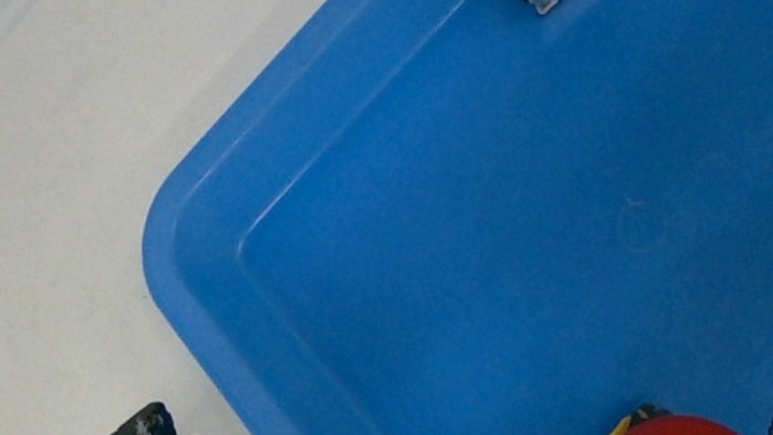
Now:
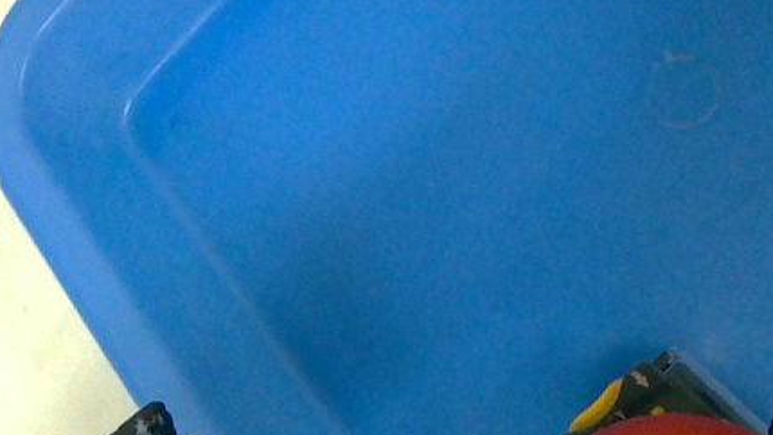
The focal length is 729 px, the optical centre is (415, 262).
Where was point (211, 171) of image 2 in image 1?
[306, 292]
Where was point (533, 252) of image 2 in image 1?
[546, 342]
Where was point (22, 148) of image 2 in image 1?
[176, 284]
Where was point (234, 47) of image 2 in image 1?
[319, 201]
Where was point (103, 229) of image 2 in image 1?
[238, 340]
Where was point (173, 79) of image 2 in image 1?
[274, 225]
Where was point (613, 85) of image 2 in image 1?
[594, 222]
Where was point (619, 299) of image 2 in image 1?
[609, 372]
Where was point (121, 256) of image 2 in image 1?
[253, 359]
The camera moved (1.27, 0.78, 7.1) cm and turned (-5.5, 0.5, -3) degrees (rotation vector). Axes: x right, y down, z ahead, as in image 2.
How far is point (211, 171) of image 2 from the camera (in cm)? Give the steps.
In image 1: (306, 292)
Lens distortion: small
Without the rotation = (306, 292) rotated by (5.5, -0.5, 3) degrees = (300, 216)
Disparity in x = 300 - 211 = 89 px
Pixels from centre = 300 - 415 = -115 px
Depth = (focal length × move right - pixels from centre × move ahead) / disparity = (729 × 1.27 - (-115) × 7.1) / 89 = (925.83 - (-816.5)) / 89 = 1742.33 / 89 = 19.6 cm
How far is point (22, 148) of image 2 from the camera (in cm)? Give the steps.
In image 1: (176, 284)
Lens distortion: small
Without the rotation = (176, 284) rotated by (5.5, -0.5, 3) degrees = (169, 201)
Disparity in x = 169 - 22 = 147 px
Pixels from centre = 169 - 415 = -246 px
Depth = (focal length × move right - pixels from centre × move ahead) / disparity = (729 × 1.27 - (-246) × 7.1) / 147 = (925.83 - (-1746.6)) / 147 = 2672.43 / 147 = 18.2 cm
